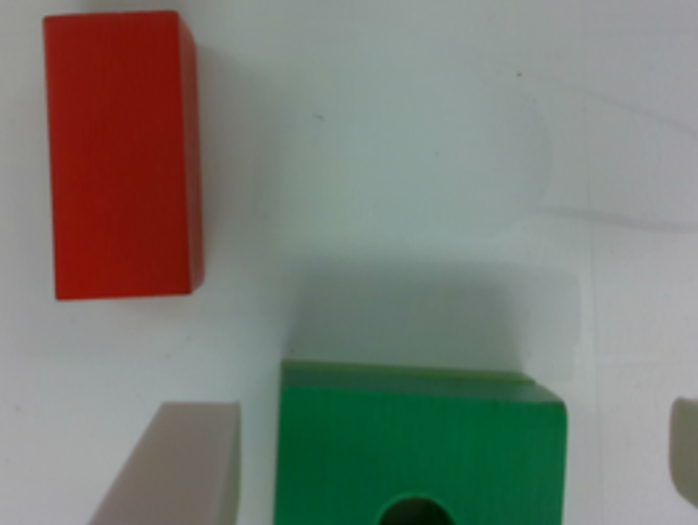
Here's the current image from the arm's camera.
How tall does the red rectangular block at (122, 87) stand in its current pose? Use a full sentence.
The red rectangular block at (122, 87) rises 0.03 metres from the table.
